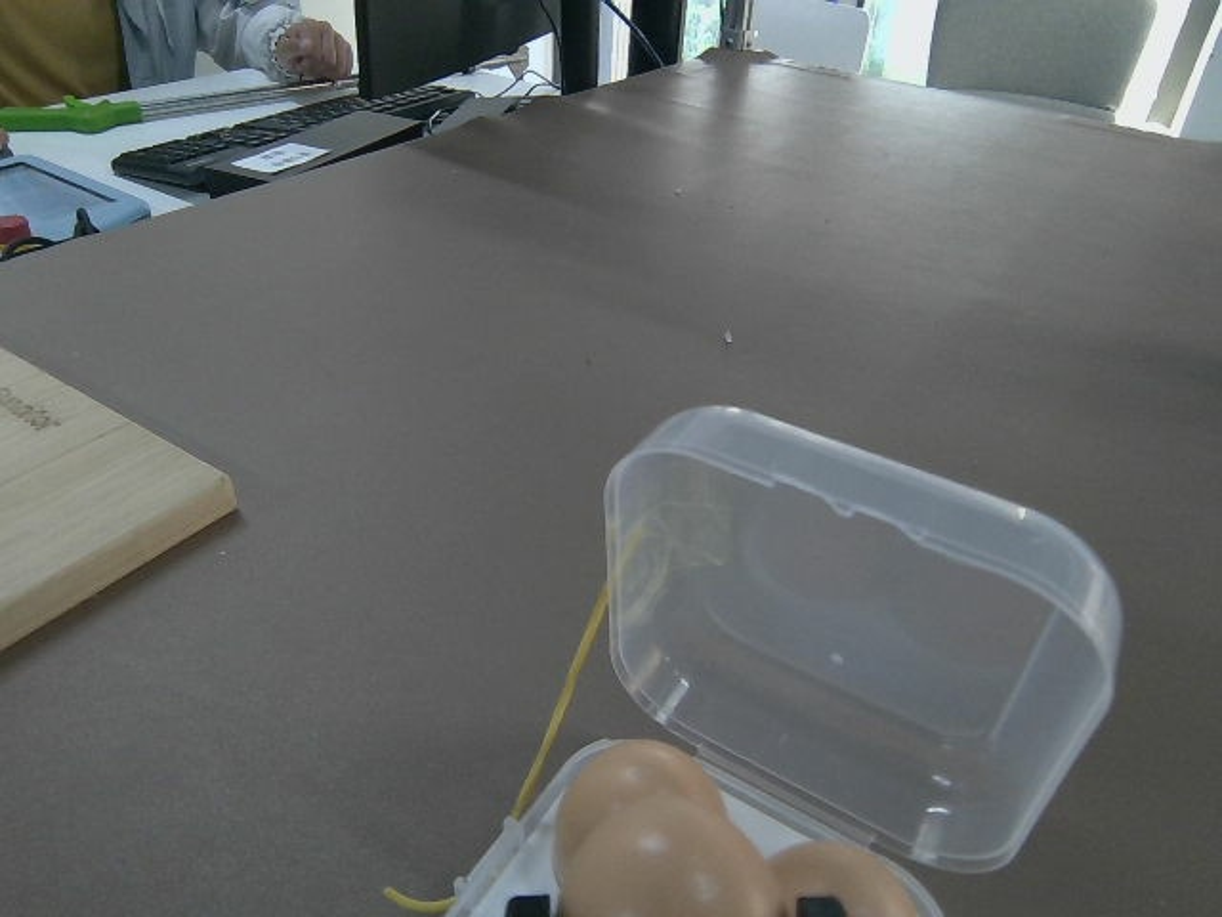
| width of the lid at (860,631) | 10.4 cm |
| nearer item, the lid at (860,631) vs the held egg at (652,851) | the held egg |
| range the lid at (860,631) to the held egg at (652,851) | 7.0 cm |
